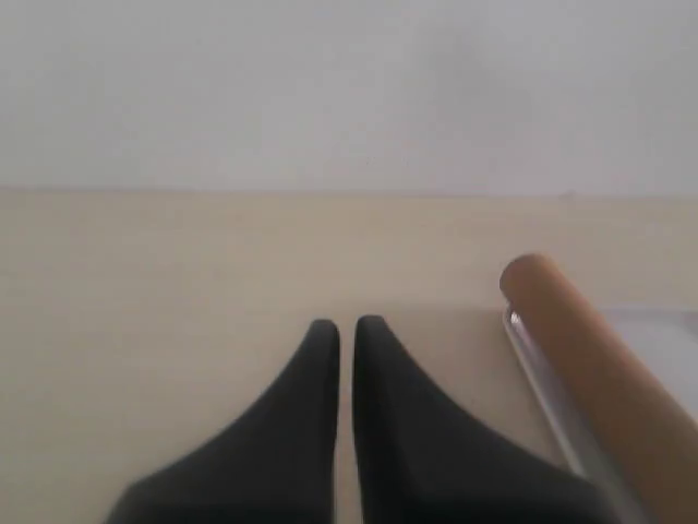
line length the tube at (x=596, y=359) to the point at (x=107, y=210) (inches) = 21.6
nearer of the tube at (x=596, y=359) and the point at (x=398, y=140) = tube at (x=596, y=359)
the point at (x=240, y=266) vs the point at (x=107, y=210) farther = point at (x=107, y=210)
range the point at (x=240, y=266) to the point at (x=519, y=179) (inches) = 15.4
the point at (x=402, y=453) depth from viewpoint (inches) = 2.6
farther from viewpoint the point at (x=154, y=107) vs the point at (x=298, y=488) = point at (x=154, y=107)
depth reading for the point at (x=519, y=179) (inches) = 28.0
line length the point at (x=398, y=140) to the point at (x=154, y=107) (inches) = 11.7
